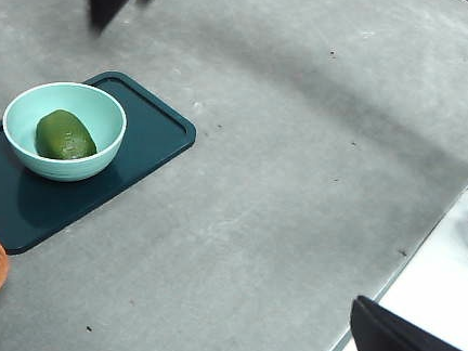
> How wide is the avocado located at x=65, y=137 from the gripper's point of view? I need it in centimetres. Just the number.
5.6
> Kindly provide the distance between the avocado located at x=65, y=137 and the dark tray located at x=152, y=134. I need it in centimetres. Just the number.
11.4
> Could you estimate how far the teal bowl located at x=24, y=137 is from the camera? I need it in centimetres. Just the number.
51.8
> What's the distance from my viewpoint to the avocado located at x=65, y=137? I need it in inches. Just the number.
19.7
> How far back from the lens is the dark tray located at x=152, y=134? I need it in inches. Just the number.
22.6
